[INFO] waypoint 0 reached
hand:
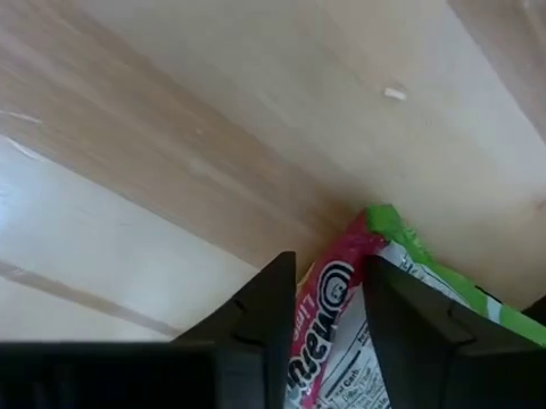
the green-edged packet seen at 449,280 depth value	105 mm
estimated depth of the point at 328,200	112 mm
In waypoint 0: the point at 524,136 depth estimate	108 mm
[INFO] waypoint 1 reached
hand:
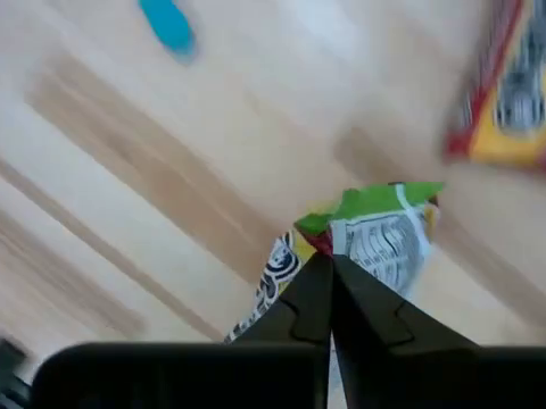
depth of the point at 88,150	222 mm
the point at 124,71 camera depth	215 mm
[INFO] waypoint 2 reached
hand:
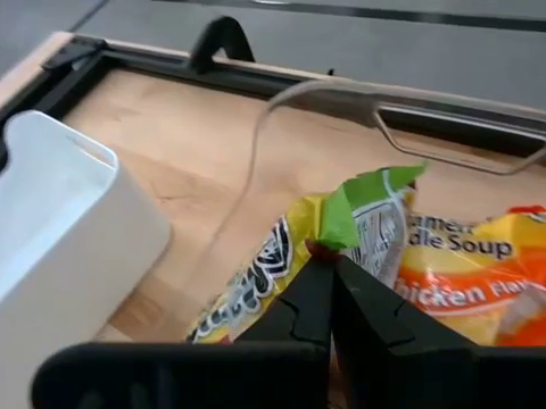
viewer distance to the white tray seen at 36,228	330 mm
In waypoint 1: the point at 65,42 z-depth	215 mm
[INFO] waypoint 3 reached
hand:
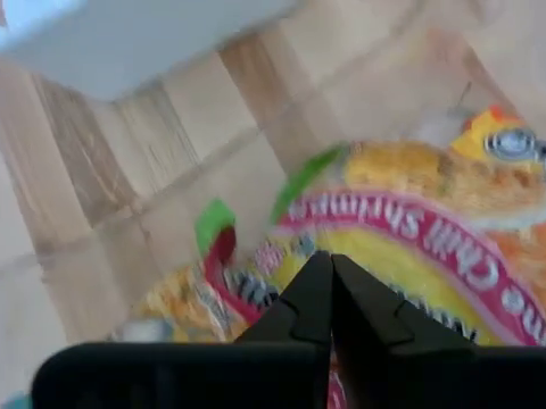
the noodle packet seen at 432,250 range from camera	116 mm
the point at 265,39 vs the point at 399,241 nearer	the point at 399,241
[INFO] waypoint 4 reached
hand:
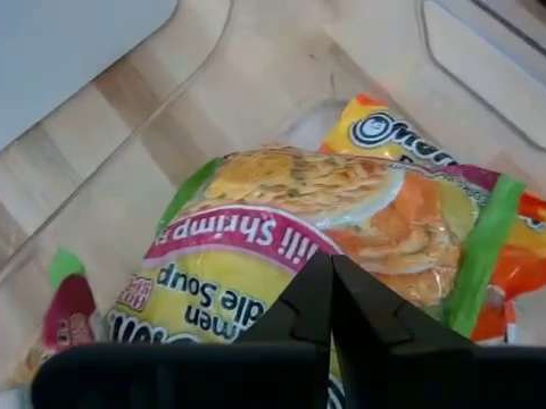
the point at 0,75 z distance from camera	206 mm
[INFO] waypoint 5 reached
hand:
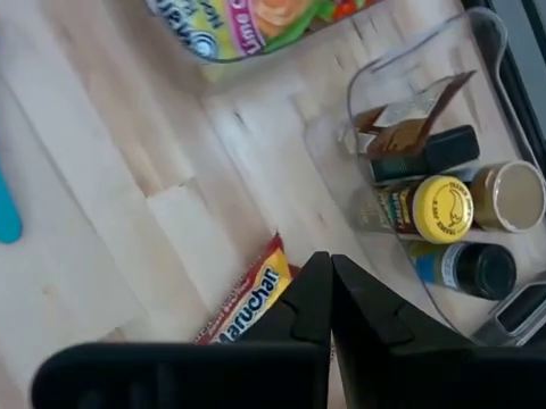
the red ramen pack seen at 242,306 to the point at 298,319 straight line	239 mm
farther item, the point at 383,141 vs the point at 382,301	the point at 383,141
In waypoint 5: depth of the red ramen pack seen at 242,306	295 mm
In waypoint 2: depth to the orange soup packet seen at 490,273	158 mm
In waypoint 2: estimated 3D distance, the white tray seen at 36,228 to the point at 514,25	1862 mm
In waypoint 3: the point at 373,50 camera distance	223 mm
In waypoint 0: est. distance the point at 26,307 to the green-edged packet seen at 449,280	131 mm
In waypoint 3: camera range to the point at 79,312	245 mm
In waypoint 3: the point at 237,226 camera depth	227 mm
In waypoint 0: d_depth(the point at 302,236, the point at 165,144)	23 mm
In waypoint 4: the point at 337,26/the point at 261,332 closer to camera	the point at 261,332
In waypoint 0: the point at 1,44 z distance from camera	79 mm
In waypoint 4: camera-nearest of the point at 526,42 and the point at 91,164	the point at 526,42
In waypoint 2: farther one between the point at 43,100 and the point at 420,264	the point at 43,100
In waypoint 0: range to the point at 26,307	121 mm
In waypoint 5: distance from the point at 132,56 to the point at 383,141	215 mm
